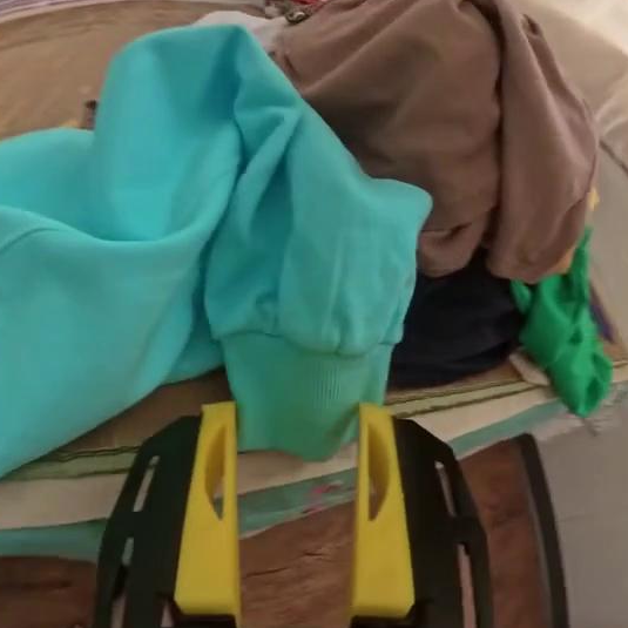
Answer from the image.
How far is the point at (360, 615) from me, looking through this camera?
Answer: 46 millimetres
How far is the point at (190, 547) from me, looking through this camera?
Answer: 55 millimetres
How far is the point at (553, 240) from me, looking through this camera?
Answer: 171 millimetres
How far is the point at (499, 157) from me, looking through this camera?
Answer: 160 millimetres
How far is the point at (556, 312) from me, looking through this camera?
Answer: 260 millimetres
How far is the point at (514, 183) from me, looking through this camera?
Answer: 159 millimetres
